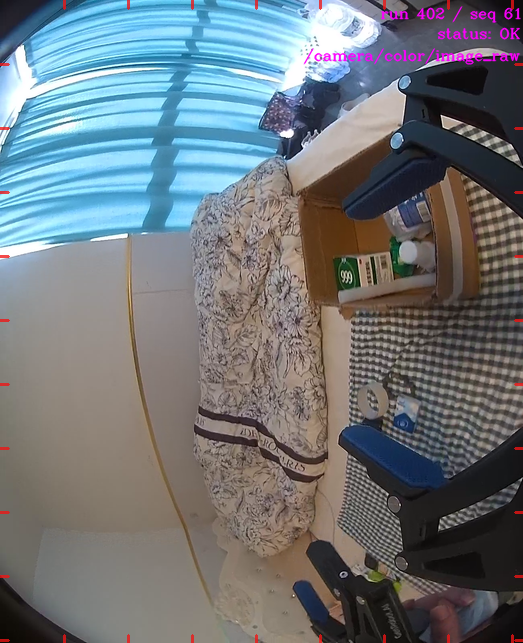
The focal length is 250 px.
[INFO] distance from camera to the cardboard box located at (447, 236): 22.0 centimetres.
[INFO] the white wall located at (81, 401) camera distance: 107.7 centimetres.
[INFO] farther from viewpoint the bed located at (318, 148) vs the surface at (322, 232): The bed located at (318, 148).
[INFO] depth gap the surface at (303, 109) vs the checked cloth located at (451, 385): 88.1 centimetres.
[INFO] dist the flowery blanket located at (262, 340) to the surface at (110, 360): 90.3 centimetres.
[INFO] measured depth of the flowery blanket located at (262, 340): 87.7 centimetres.
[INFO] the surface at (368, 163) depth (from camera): 30.6 centimetres.
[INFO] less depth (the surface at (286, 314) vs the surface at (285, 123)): The surface at (286, 314).
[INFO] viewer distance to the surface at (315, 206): 45.5 centimetres.
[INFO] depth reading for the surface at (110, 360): 115.1 centimetres.
